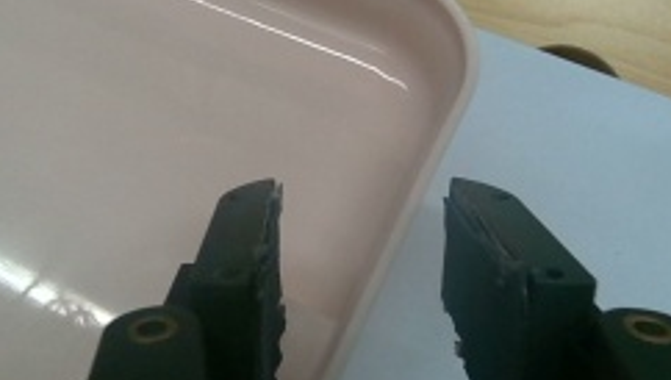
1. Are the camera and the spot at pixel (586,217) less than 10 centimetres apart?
nope
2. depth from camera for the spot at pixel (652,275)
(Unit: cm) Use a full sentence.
In camera coordinates, the spot at pixel (652,275) has a depth of 20.9 centimetres.
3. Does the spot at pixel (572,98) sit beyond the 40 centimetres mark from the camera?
nope
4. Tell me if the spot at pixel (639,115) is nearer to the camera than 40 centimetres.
yep
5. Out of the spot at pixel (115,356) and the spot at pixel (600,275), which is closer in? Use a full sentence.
Of the spot at pixel (115,356) and the spot at pixel (600,275), the lower depth value goes to the spot at pixel (115,356).
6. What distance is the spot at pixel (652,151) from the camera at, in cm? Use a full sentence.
The z-distance from the camera to the spot at pixel (652,151) is 22.3 centimetres.
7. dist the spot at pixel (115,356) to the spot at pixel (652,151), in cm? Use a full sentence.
Measured in 3D, the distance from the spot at pixel (115,356) to the spot at pixel (652,151) is 21.5 centimetres.
